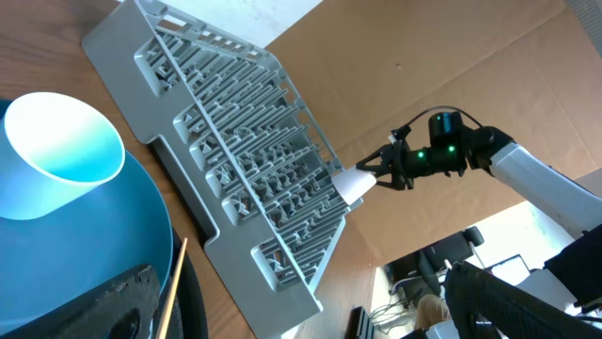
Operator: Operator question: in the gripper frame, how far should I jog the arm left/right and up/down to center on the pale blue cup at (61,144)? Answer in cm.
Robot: To line the gripper up with the pale blue cup at (61,144) in its own frame, it should move 20.2 centimetres to the left and 2.1 centimetres down.
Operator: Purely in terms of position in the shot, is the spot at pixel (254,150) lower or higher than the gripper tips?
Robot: In the shot, the spot at pixel (254,150) appears higher than the gripper tips.
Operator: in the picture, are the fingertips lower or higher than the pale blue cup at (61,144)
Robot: In the picture, the fingertips appear lower than the pale blue cup at (61,144).
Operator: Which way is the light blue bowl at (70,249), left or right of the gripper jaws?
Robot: My answer: left.
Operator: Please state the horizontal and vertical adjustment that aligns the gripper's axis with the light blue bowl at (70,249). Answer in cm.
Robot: The sideways and vertical offset from the gripper's axis to the light blue bowl at (70,249) is 20.0 centimetres to the left and 10.4 centimetres down.
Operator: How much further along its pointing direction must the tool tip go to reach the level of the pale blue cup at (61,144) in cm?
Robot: The pale blue cup at (61,144) is 16.5 centimetres ahead.
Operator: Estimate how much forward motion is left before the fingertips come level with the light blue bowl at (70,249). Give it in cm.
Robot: About 13.2 centimetres along the axis.
